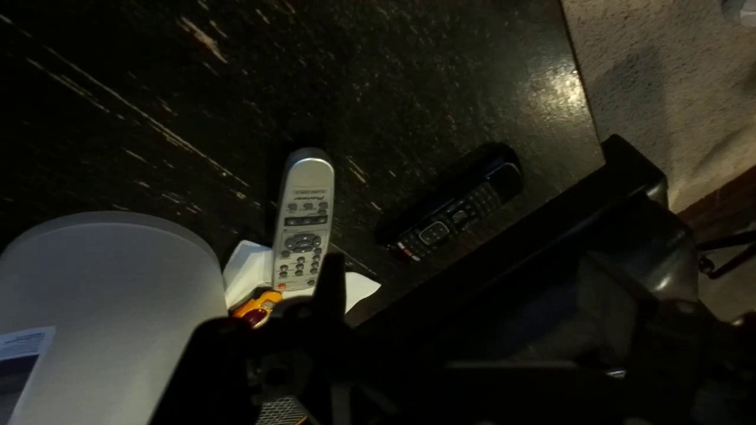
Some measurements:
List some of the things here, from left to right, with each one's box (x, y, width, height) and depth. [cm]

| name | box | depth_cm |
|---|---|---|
| white cylindrical container | [0, 212, 227, 213] | 26.7 |
| white paper | [0, 326, 55, 99] | 22.0 |
| white paper | [223, 240, 157, 72] | 38.2 |
| silver remote control | [272, 148, 62, 144] | 33.4 |
| black remote control | [376, 144, 147, 117] | 39.1 |

